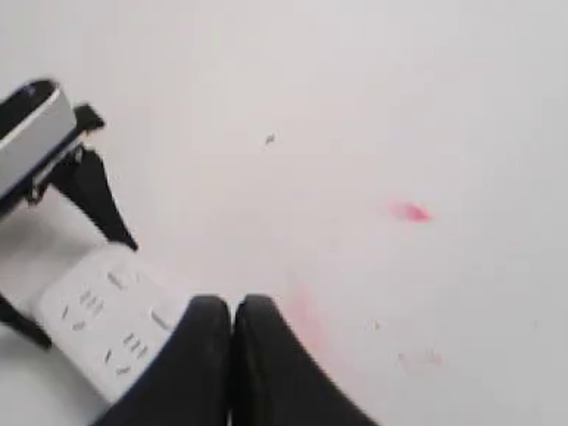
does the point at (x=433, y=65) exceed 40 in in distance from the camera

No.

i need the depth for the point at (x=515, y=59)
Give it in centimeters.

55.4 cm.

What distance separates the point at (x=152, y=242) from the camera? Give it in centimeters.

I'd estimate 47.8 cm.

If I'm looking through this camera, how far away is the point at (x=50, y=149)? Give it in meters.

I'd say 0.355 m.

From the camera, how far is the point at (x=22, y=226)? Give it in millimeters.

I'd estimate 494 mm.

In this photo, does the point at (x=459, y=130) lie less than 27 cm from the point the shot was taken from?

No.

